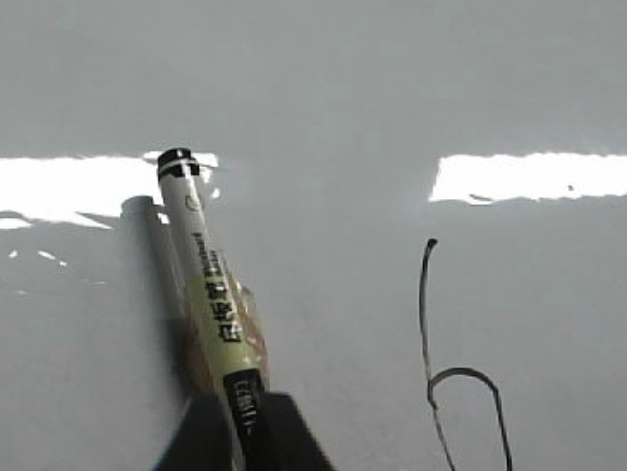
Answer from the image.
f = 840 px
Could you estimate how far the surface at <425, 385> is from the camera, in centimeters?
34cm.
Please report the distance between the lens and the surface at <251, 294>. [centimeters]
30cm.
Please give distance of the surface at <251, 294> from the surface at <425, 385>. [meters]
0.08m.
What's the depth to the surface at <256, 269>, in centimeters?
32cm.
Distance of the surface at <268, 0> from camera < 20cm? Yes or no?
No.
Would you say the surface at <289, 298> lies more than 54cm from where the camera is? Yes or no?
No.
